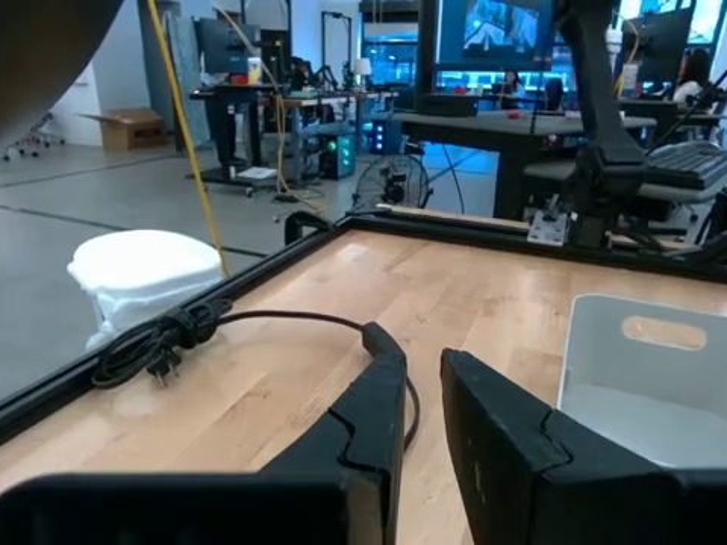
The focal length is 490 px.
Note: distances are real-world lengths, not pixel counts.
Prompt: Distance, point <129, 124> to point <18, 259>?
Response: Around 2.85 m

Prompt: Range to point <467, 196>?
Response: Around 3.33 m

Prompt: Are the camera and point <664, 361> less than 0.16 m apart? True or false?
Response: False

